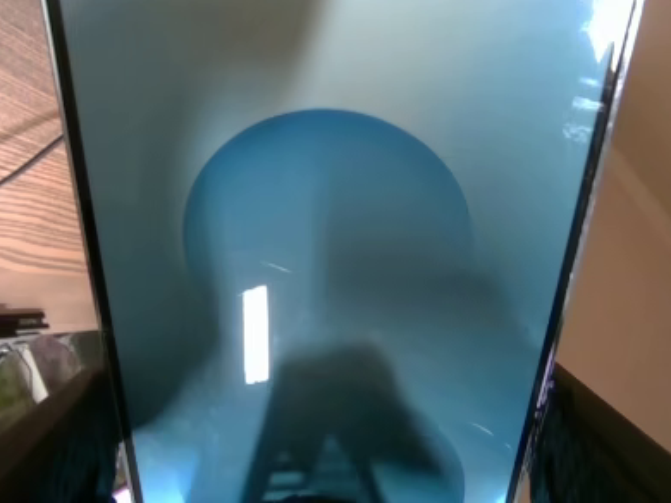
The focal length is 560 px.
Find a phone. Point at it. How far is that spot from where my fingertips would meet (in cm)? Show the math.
Where the fingertips would meet: at (324, 392), depth ≈ 9.5 cm
Phone: at (341, 47), depth ≈ 7.2 cm
Forward = object depth - fingertip depth = 7.2 - 9.5 = -2.3 cm
Right of the fingertips ≈ 0.2 cm
Down from the fingertips ≈ -5.3 cm
Total distance = √(forward² + right² + down²) = √((-2.3)² + 0.2² + (-5.3)²) = 5.8 cm
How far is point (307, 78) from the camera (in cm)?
7.4
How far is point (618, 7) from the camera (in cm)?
6.7
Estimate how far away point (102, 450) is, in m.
0.083
